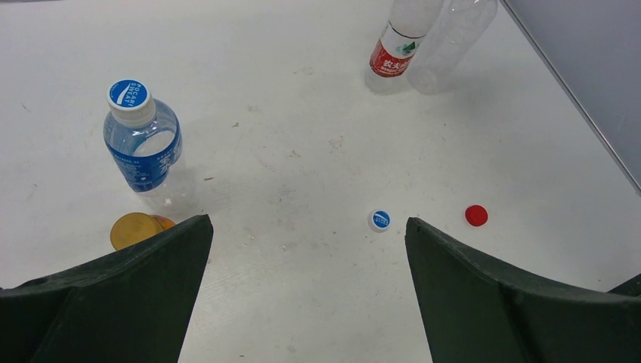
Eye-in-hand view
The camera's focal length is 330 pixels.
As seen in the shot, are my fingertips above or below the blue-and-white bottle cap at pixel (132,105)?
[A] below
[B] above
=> A
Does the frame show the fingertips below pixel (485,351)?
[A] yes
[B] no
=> B
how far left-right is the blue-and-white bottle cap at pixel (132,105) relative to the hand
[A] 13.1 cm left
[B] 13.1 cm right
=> A
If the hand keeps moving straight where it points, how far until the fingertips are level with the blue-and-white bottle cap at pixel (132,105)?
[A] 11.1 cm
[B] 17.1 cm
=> A
